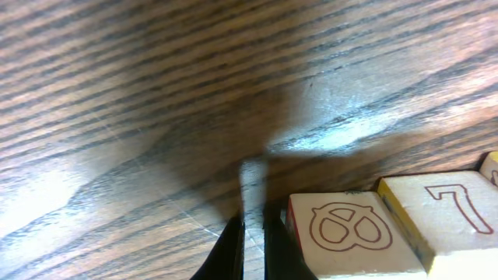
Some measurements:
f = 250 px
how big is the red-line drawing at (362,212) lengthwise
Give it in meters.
0.023 m
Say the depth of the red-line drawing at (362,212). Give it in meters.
0.079 m
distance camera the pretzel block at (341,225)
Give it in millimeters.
75 mm
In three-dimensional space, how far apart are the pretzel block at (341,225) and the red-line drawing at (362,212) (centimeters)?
0.9 cm
